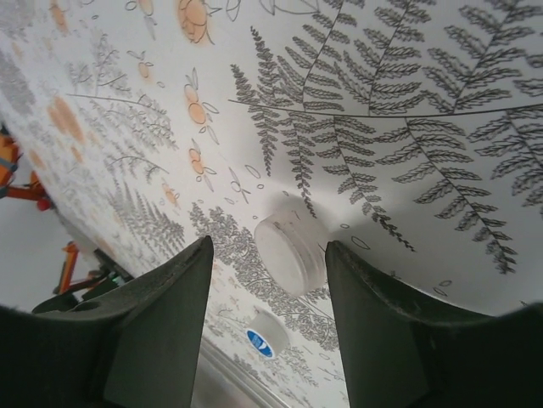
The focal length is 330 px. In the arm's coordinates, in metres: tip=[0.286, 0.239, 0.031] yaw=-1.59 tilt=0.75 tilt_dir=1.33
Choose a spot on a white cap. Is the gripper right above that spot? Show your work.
White cap: pixel (291, 252)
Spot straight below the gripper: (270, 244)
Offset right in the picture ≈ 0.012 m
Offset up in the picture ≈ 0.003 m
Picture right, in the arm's axes = (cos(yaw), sin(yaw)) = (cos(-1.59), sin(-1.59)) = (-0.019, -1.000)
Picture up, in the arm's axes = (-sin(yaw), cos(yaw)) = (1.000, -0.019)
Move = offset right × picture right + offset up × picture up = 0.012 × (-0.019, -1.000) + 0.003 × (1.000, -0.019) = (0.003, -0.012) m
New position = tip + move = (0.286, 0.239) + (0.003, -0.012) = (0.289, 0.227) m
Distance to move = √(0.003² + (-0.012)²) = 0.012 m
Lined up (within 0.02 m)? 0.012 < 0.02, so yes
